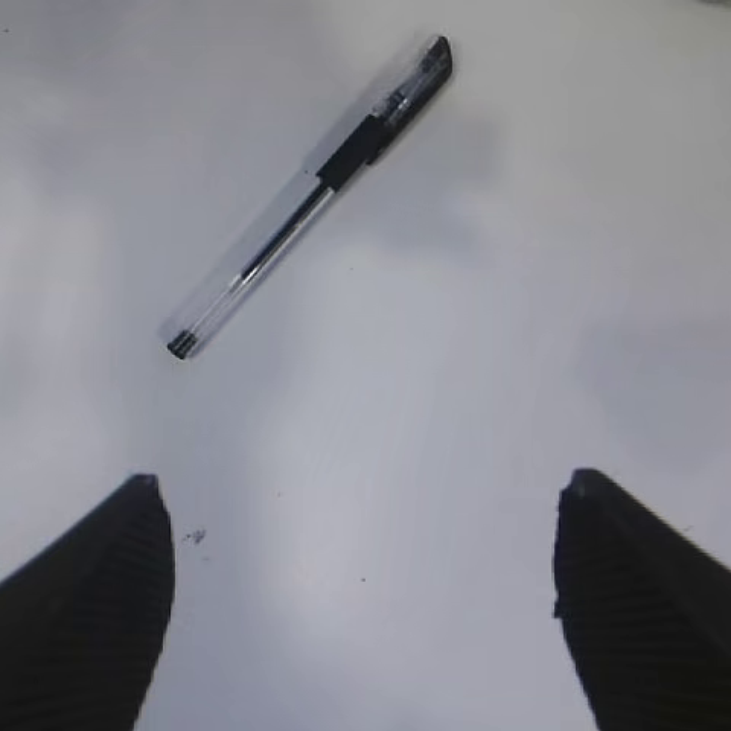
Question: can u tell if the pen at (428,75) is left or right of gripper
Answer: Right

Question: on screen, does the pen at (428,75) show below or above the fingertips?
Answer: Above

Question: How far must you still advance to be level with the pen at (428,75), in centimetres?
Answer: About 18.6 cm

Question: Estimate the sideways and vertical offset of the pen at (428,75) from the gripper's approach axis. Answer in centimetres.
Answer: Right 2.8 cm; up 4.7 cm

